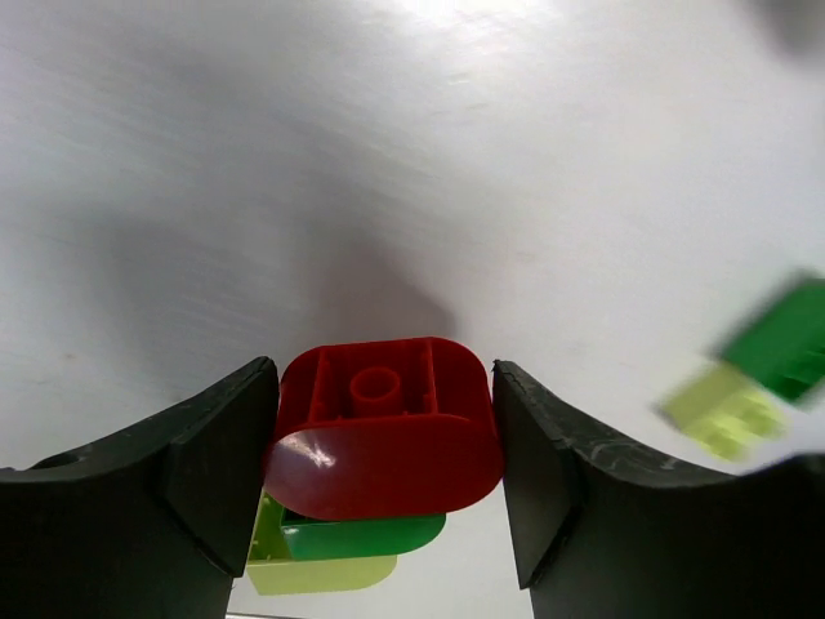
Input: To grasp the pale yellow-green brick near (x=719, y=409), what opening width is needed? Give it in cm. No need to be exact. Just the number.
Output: 3
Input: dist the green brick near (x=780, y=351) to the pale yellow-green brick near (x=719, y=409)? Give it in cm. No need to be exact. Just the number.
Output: 3
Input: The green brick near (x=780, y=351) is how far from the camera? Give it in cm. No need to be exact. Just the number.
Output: 18
